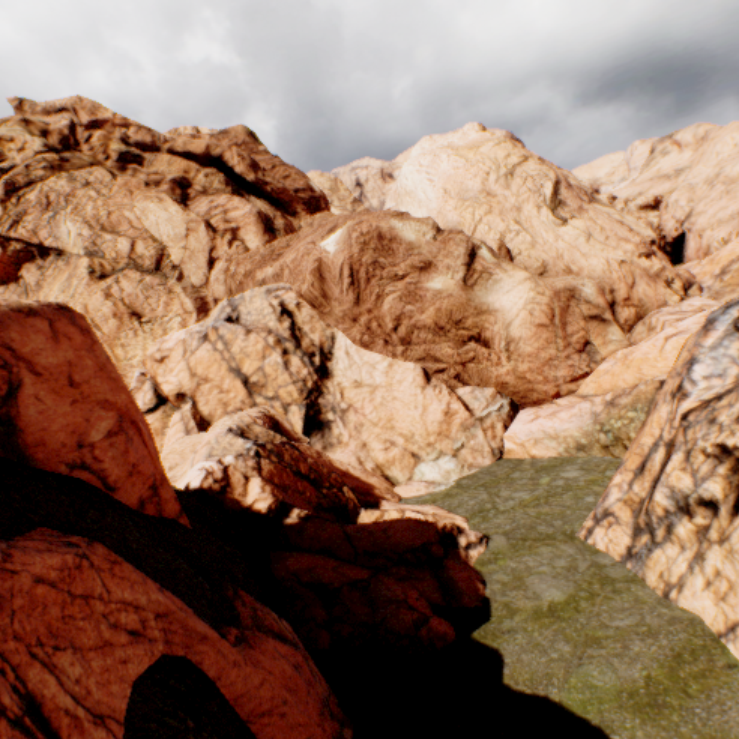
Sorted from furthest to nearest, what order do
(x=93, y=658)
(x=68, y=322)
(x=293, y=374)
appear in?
(x=293, y=374) > (x=68, y=322) > (x=93, y=658)

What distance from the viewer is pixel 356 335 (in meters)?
27.6

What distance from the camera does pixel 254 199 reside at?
44.6m

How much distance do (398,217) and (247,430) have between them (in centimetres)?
1776

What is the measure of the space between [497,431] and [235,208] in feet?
93.3

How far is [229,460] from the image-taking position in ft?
51.7

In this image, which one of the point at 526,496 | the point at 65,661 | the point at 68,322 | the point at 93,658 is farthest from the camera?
the point at 526,496

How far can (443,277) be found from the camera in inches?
1058

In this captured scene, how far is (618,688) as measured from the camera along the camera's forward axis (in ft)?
27.8

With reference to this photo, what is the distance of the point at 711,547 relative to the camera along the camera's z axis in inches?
388

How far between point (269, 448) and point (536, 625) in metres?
10.1

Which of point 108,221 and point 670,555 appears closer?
point 670,555

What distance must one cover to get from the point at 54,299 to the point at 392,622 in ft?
104

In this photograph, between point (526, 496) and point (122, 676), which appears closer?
point (122, 676)

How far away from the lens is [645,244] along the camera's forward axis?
108ft

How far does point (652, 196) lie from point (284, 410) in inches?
2528

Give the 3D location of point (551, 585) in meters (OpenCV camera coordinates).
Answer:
(4.89, 5.78, 12.25)

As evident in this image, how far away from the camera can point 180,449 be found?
21431 millimetres

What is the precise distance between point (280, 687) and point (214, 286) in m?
32.6

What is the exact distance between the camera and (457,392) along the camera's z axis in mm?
26836

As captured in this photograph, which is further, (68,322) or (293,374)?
(293,374)

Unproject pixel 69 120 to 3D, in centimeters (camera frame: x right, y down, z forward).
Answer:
(-2277, -1882, 3935)

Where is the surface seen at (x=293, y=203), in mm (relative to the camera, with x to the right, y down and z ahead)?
(-6934, -15299, 46416)
